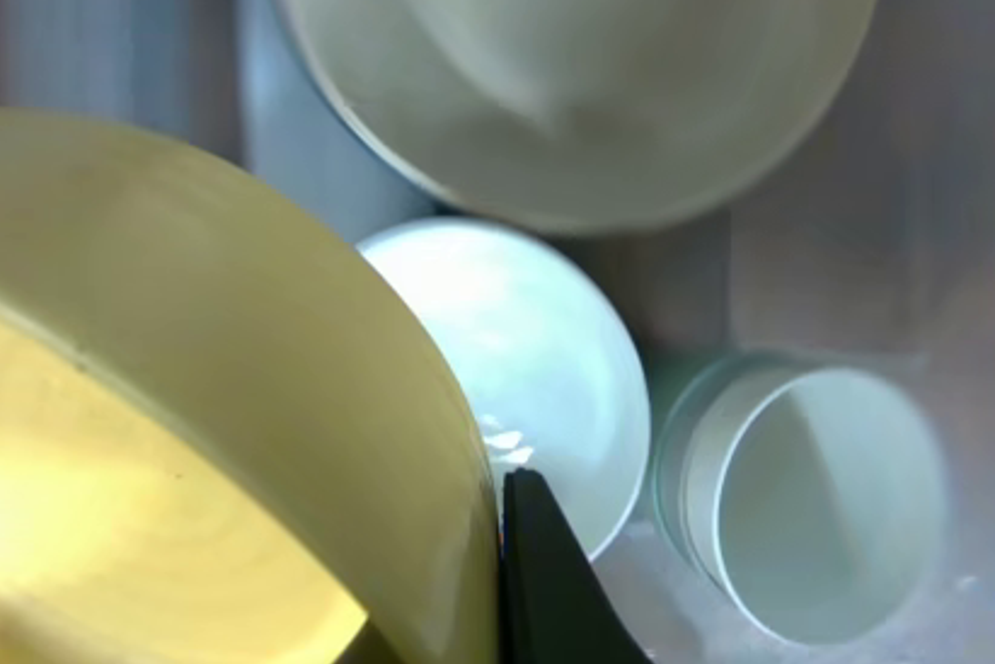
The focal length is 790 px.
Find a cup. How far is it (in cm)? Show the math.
Location: (797, 471)
Endpoints: (654, 499), (945, 499)
Span in the image = 945 − 654 = 291 px
Actual span ≈ 8.6 cm
Distance = focal length × actual span ÷ span in the image = 790 × 8.6 ÷ 291 = 23.3 cm
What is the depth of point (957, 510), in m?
0.383
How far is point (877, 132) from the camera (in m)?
0.372
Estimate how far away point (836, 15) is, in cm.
27.6
